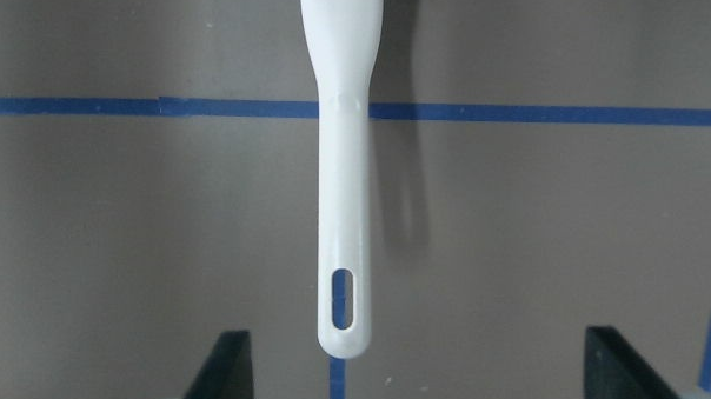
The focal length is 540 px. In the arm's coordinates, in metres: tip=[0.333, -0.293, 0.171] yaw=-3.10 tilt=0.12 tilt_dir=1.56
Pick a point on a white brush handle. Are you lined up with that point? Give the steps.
White brush handle: pixel (346, 155)
Spot straight below the gripper: (397, 183)
Gap right in the image ≈ -0.026 m
Gap up in the image ≈ 0.031 m
Image right, in the arm's axes = (cos(yaw), sin(yaw)) = (cos(-3.10), sin(-3.10)) = (-0.999, -0.042)
Image up, in the arm's axes = (-sin(yaw), cos(yaw)) = (0.042, -0.999)
Move = gap right × image right + gap up × image up = -0.026 × (-0.999, -0.042) + 0.031 × (0.042, -0.999) = (0.027, -0.030) m
New position = tip + move = (0.333, -0.293) + (0.027, -0.030) = (0.360, -0.323) m
Length of the move = √(0.027² + (-0.030)²) = 0.040 m
Lined up (within 0.02 m)? 0.040 ≥ 0.02, so no
